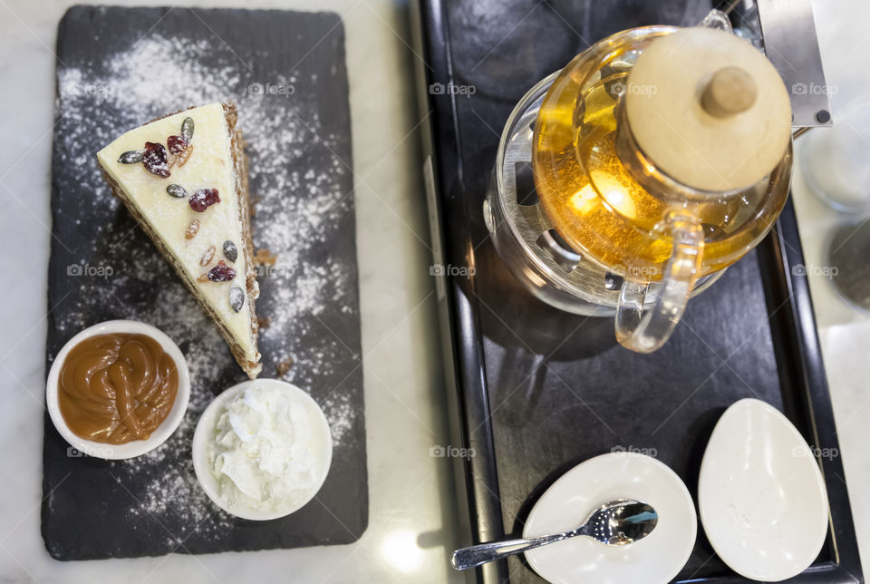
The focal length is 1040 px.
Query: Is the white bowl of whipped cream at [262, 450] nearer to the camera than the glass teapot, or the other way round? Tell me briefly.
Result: I'd say the glass teapot.
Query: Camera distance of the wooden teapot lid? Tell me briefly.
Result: 39.7 cm.
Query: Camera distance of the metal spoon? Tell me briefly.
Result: About 50.1 cm.
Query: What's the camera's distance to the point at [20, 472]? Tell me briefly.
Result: The depth is 53.5 cm.
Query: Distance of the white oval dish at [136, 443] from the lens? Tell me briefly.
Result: Its depth is about 51.9 cm.
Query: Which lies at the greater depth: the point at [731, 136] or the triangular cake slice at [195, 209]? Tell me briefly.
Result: The triangular cake slice at [195, 209] is the farther one.
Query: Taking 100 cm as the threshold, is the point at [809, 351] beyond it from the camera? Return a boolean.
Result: False
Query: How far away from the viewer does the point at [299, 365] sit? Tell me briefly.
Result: Close to 55.2 cm.
